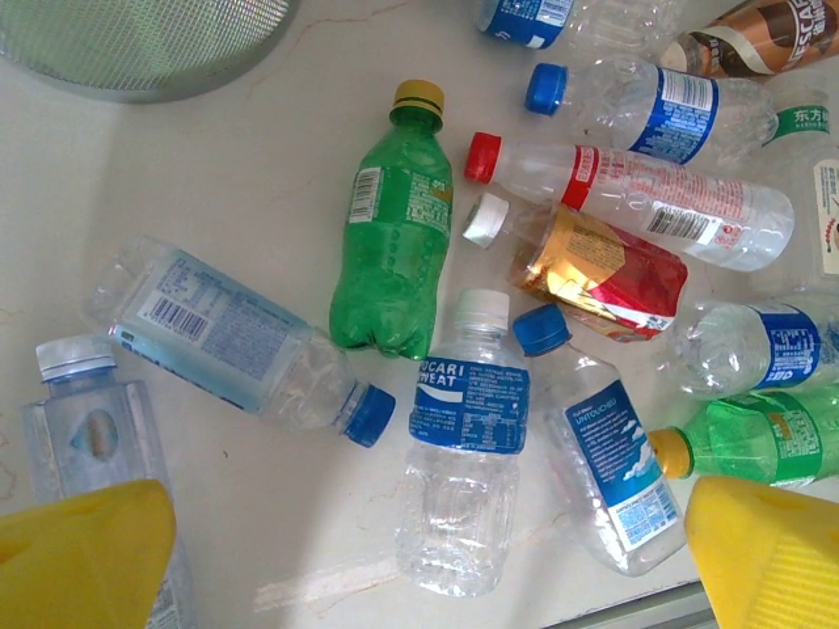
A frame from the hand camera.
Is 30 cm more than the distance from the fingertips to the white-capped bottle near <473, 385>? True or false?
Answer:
True.
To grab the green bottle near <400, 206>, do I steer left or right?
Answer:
left
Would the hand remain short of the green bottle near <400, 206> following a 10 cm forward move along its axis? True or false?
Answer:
True.
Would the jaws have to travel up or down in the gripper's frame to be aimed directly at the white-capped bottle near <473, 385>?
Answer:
down
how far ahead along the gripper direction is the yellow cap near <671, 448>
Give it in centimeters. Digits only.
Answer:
18
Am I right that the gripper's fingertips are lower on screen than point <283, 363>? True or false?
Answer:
True.
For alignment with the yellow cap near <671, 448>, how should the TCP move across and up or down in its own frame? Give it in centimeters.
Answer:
15 to the right / 14 down
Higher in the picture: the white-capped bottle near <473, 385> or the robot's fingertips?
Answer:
The white-capped bottle near <473, 385>.
